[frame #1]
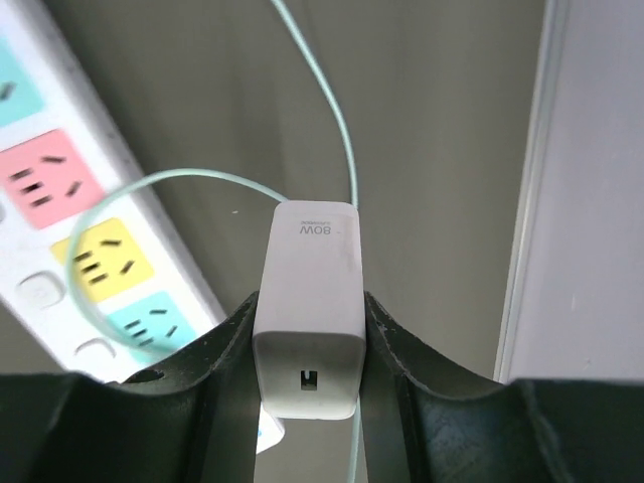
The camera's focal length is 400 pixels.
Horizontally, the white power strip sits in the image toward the left.
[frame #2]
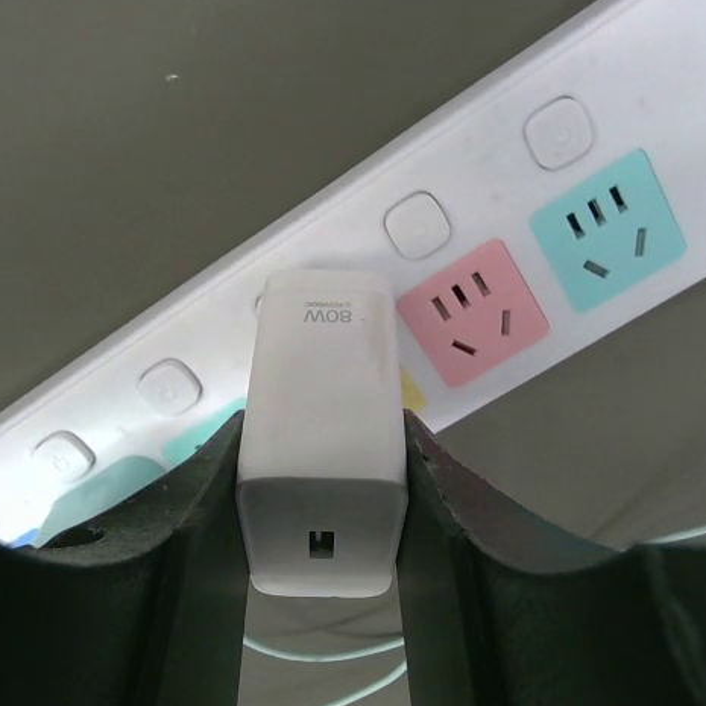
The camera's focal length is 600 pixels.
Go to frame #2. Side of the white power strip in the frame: right.
